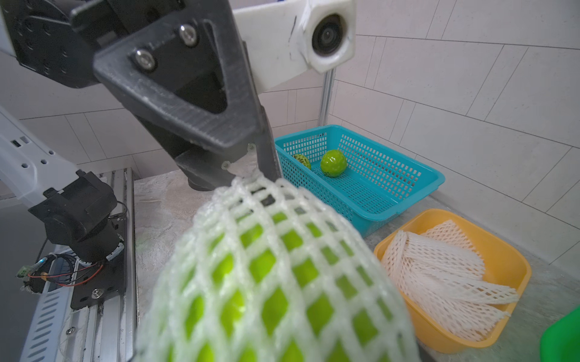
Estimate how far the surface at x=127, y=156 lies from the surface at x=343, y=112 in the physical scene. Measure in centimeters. 75.5
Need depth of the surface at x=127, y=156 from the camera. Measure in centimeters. 62.1
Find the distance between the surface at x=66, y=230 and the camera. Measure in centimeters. 30.1
